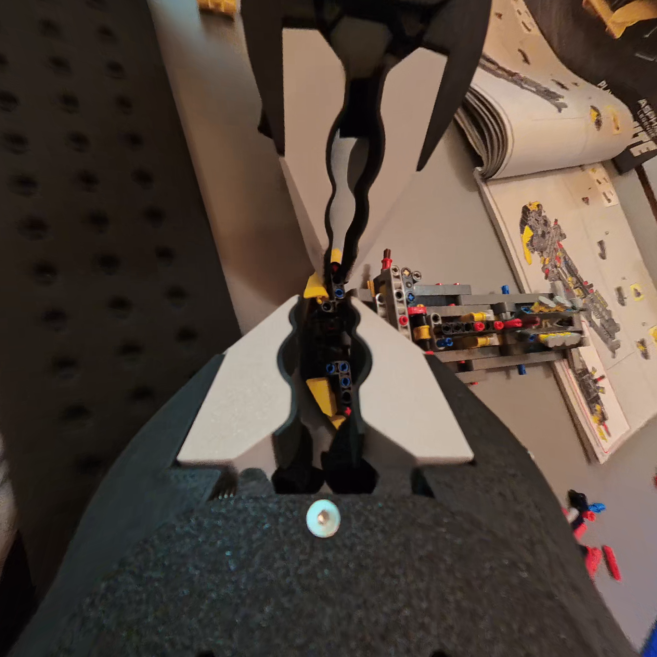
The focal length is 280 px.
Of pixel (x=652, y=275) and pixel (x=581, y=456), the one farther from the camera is pixel (x=652, y=275).
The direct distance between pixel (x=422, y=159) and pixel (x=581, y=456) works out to 10.6 inches.
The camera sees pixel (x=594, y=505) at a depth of 8.6 inches.
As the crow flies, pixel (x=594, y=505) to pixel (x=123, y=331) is 13.7 inches.
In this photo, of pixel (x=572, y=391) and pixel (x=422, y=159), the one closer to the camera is pixel (x=422, y=159).
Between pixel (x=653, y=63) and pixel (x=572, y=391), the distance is 13.2 inches.
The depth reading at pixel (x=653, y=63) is 10.6 inches.
